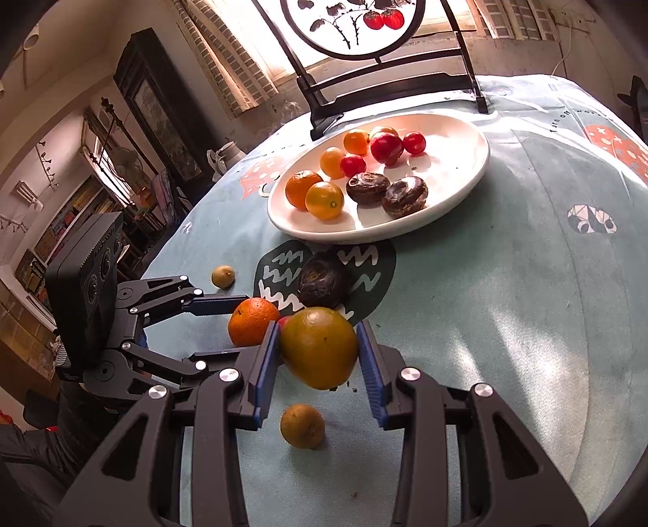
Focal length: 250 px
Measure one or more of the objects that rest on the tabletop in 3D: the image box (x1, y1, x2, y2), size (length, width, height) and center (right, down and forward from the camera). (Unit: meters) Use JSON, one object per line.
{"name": "small brown round fruit", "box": [280, 404, 325, 449], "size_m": [0.026, 0.021, 0.022], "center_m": [-0.010, 0.094, 0.121]}

